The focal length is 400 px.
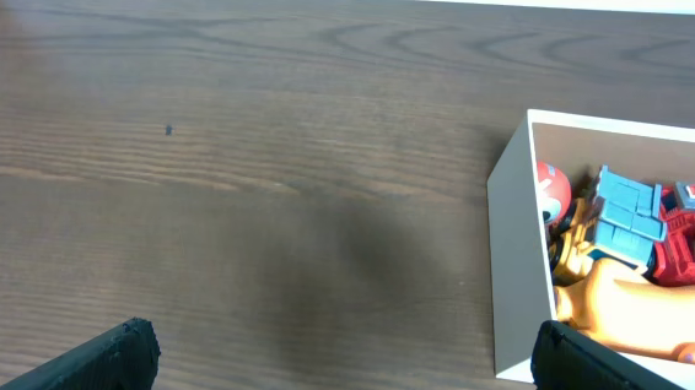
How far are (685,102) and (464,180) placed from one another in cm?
30.8

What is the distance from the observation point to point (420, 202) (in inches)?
15.24

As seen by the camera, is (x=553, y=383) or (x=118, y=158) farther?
(x=118, y=158)

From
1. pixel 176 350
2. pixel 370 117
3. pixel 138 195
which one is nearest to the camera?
pixel 176 350

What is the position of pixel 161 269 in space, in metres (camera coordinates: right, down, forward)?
(-0.162, 0.065, 0.341)

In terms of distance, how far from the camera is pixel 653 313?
246 mm

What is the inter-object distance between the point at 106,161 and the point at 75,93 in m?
0.121

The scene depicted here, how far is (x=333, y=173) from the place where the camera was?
403 millimetres

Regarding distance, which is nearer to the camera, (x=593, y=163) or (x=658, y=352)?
(x=658, y=352)

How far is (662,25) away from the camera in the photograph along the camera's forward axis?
0.563 metres

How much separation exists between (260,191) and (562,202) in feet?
0.880

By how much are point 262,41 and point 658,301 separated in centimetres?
48.8

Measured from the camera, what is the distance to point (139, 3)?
56.2 centimetres

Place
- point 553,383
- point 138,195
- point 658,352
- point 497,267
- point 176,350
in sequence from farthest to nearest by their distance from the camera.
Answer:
point 138,195 → point 497,267 → point 176,350 → point 658,352 → point 553,383

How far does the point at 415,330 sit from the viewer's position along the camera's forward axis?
12.59 inches

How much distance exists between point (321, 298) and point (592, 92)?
1.339 ft

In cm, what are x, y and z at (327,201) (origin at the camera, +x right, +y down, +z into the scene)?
(-2.0, 0.7, 38.5)

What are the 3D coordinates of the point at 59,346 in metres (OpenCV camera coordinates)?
(-0.226, 0.119, 0.303)

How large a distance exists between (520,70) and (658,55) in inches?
7.65

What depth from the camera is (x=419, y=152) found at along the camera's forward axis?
42.2cm

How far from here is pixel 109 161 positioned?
404 mm

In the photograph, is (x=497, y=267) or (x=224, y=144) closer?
(x=497, y=267)

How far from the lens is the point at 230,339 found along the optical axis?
1.021 feet
